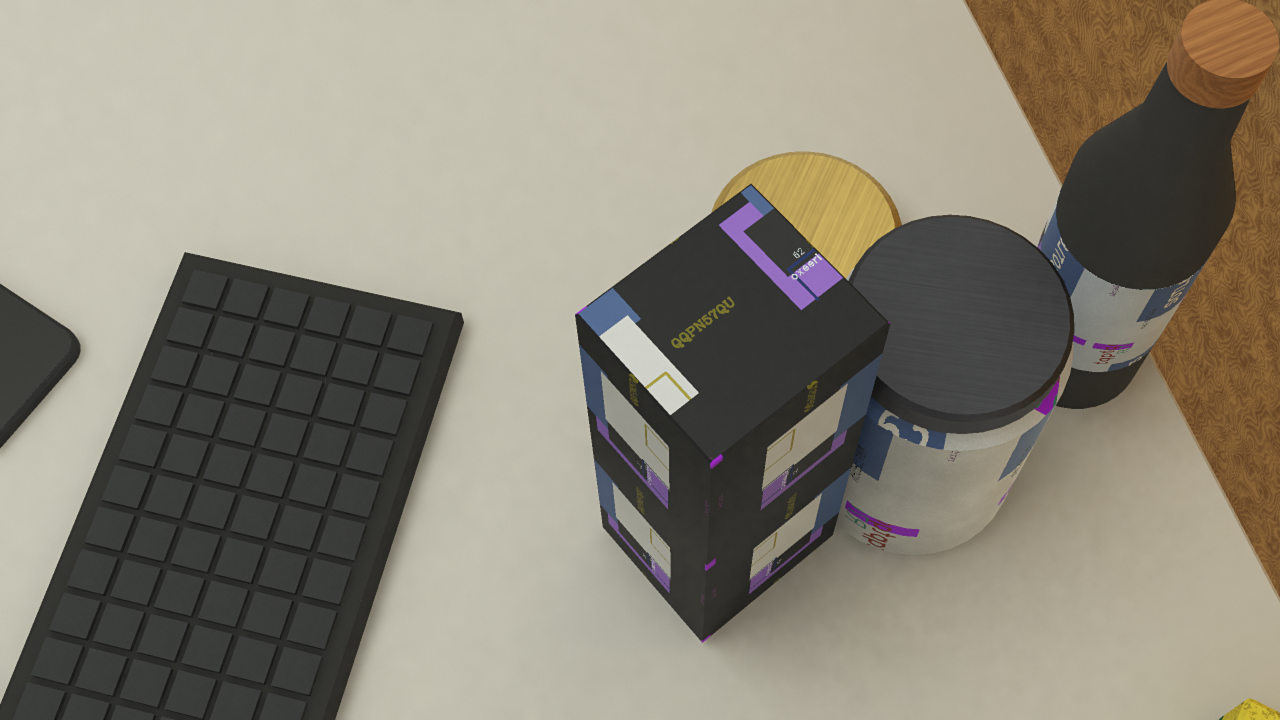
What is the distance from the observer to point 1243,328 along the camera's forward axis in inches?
34.66

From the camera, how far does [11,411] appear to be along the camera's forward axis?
71.6cm

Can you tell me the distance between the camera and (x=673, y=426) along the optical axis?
0.495 meters

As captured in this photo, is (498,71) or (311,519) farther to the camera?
(498,71)

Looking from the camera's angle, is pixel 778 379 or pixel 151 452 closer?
pixel 778 379

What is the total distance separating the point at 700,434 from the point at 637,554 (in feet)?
0.624

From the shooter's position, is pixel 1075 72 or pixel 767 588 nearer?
pixel 767 588

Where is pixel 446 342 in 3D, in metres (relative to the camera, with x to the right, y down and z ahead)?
(-0.084, -0.008, 0.719)

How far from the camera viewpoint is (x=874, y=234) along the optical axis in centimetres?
71.2

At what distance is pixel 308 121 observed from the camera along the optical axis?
783mm

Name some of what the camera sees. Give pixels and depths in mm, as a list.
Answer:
- jar [954, 379]: 564 mm
- bottle [1154, 197]: 570 mm

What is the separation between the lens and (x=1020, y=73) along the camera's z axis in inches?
41.77

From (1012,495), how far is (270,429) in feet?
1.036

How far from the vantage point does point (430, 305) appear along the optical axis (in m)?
0.742

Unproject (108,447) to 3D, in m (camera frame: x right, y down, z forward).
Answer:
(-0.226, 0.037, 0.702)

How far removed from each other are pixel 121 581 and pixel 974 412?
35.3 cm

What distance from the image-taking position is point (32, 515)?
2.313 feet

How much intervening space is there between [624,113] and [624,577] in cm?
22.7
